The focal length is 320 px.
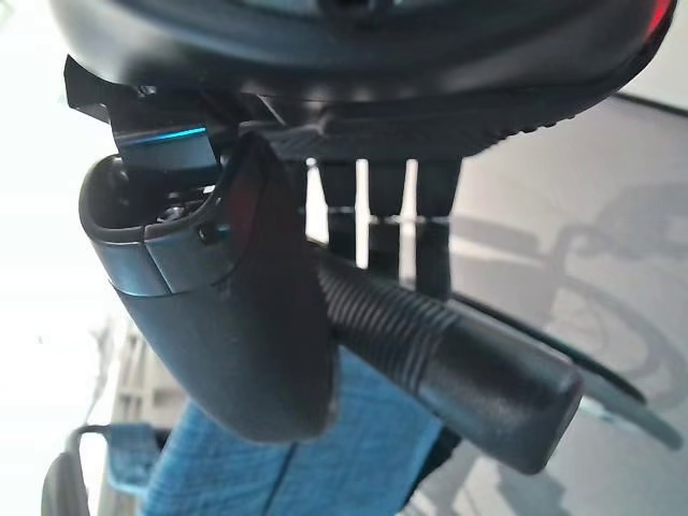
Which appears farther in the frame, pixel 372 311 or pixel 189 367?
pixel 372 311

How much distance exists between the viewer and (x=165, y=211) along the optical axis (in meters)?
0.06

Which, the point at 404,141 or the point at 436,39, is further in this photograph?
the point at 404,141

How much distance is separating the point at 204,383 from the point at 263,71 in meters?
0.06

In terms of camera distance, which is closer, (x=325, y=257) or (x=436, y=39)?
(x=436, y=39)

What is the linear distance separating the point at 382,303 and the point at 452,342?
2.4 centimetres

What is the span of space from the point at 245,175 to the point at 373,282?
6.4cm

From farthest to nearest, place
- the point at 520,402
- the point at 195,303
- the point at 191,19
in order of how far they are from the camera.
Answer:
the point at 520,402
the point at 195,303
the point at 191,19

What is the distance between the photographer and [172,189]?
6.1 centimetres

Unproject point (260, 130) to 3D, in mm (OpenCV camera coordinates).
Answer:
(-19, -32, 75)

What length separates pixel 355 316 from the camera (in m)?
0.10

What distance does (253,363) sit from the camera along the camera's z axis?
0.231ft

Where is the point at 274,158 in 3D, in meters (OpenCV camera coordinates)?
(-0.015, -0.024, 0.071)

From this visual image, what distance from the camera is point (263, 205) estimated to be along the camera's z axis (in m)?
0.07

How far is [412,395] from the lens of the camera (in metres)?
0.10

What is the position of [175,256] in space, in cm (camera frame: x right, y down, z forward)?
(-2.8, -0.2, 5.5)

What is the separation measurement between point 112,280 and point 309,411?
55mm

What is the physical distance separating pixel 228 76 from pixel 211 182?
0.060 ft

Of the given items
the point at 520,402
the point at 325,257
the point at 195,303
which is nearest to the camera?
the point at 195,303

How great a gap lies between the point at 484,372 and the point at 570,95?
69mm

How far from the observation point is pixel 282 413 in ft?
0.26

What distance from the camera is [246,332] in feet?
0.22

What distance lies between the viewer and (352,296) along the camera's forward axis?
10.9cm
